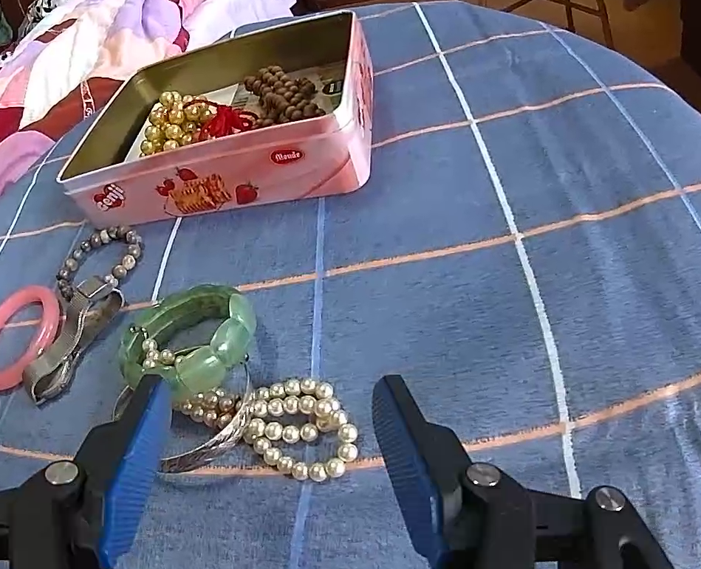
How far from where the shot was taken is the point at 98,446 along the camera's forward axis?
0.078 meters

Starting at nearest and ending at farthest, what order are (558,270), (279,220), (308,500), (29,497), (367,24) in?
(29,497) → (308,500) → (558,270) → (279,220) → (367,24)

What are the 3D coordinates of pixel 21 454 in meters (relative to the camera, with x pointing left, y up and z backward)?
(0.165, -0.092, -0.177)

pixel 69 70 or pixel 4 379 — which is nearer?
pixel 4 379

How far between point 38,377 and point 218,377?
11.9 cm

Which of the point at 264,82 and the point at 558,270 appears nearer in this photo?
the point at 558,270

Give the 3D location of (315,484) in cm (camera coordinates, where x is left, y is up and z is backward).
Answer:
(1.0, -7.1, -15.0)

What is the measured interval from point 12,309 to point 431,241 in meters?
0.271

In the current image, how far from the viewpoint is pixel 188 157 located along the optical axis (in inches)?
8.80

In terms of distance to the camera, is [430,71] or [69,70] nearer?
[430,71]

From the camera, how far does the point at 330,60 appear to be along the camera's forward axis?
31.9cm

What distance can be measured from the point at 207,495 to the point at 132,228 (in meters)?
0.185

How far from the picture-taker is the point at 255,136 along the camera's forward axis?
211 mm

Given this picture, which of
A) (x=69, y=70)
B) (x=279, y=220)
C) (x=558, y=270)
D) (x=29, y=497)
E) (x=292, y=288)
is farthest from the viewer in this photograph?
(x=69, y=70)

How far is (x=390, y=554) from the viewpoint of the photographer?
0.418 ft

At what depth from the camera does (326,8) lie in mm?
1882

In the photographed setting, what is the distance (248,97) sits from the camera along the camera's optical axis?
1.068 ft

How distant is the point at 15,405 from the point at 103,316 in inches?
3.06

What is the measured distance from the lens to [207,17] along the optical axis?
1000 millimetres

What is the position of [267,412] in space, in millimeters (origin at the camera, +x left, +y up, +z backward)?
(31, -49, -166)

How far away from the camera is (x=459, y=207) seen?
0.694 feet

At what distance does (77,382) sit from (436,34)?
0.340 meters

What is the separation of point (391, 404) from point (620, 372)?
9.3 cm
